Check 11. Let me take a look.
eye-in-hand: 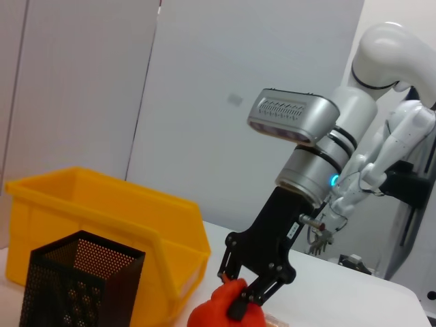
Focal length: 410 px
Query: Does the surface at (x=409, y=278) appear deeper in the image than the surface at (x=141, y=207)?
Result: yes
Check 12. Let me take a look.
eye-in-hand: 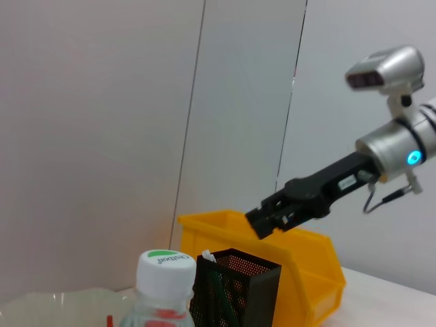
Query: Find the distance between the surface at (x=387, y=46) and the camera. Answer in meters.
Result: 0.92
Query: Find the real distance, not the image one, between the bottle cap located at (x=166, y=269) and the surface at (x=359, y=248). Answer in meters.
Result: 0.83
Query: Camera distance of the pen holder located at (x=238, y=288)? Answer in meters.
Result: 0.43
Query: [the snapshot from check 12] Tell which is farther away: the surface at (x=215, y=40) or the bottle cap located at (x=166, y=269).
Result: surface at (x=215, y=40)
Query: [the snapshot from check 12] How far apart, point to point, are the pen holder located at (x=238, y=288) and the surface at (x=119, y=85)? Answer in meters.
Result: 0.30
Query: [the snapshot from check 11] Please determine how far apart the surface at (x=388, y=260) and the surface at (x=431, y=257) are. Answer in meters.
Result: 0.19
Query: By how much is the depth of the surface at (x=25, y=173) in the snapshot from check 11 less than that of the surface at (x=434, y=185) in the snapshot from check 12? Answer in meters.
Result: 0.31
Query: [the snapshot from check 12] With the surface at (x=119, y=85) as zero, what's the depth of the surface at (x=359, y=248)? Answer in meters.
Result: 0.41
